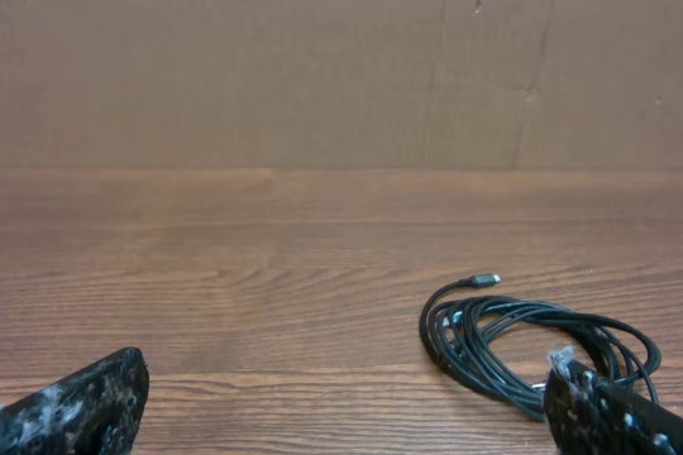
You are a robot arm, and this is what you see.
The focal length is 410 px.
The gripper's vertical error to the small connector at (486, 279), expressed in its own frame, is 5.4 inches down.
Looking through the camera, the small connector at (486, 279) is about 15.0 inches away.
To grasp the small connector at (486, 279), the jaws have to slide right.
